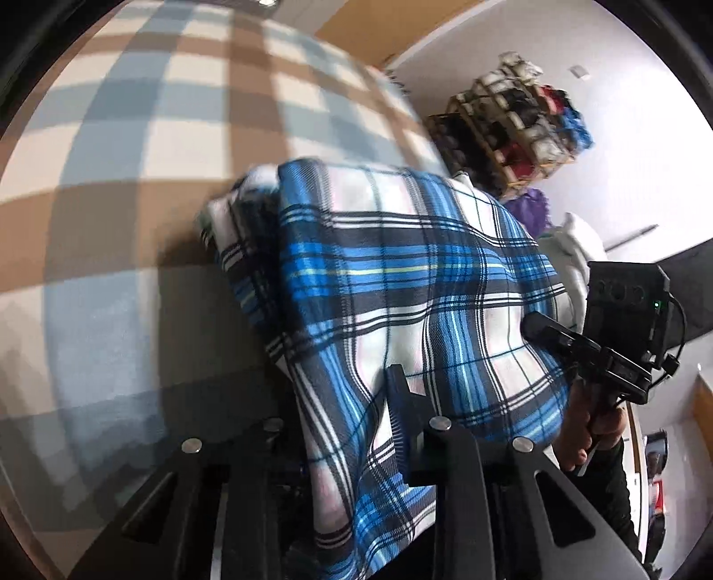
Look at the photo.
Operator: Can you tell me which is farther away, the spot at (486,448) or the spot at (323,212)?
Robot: the spot at (323,212)
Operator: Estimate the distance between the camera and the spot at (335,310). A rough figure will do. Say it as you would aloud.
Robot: one hundred one millimetres
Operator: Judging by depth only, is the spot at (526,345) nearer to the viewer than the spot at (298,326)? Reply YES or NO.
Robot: NO
